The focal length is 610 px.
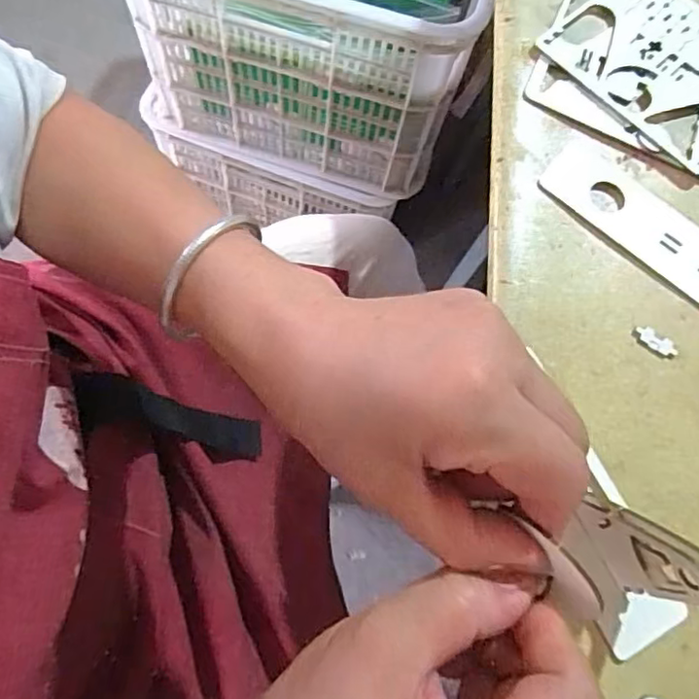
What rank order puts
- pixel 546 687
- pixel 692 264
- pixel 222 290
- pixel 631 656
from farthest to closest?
pixel 692 264, pixel 631 656, pixel 222 290, pixel 546 687

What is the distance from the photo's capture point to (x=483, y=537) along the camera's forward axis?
8.90 inches

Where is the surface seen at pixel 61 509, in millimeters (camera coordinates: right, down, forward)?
(-143, 75, 311)

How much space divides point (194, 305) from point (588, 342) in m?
0.232

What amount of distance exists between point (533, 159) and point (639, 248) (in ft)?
0.281

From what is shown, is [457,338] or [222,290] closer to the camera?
[457,338]

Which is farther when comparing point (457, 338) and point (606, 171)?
point (606, 171)

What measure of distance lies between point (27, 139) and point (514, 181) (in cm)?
28.5

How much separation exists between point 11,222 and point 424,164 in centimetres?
60.1

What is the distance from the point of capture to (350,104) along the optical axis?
695mm

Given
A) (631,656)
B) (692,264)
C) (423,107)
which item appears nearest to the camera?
(631,656)

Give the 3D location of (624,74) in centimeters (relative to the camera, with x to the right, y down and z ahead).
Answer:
(19.7, -20.0, 41.4)

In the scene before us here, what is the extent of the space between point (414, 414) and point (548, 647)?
87 millimetres

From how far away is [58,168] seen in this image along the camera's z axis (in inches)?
11.25

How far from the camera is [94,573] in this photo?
0.407 m

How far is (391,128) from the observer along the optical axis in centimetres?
71.3

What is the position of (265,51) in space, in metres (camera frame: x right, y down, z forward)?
(-0.096, -0.346, 0.644)

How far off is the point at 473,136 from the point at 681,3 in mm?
624

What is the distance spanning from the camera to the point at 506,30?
416 mm

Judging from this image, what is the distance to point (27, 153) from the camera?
0.284m

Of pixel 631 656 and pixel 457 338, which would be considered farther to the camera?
pixel 631 656

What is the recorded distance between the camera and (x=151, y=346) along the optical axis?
492 mm

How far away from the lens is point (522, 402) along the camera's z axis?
201 millimetres
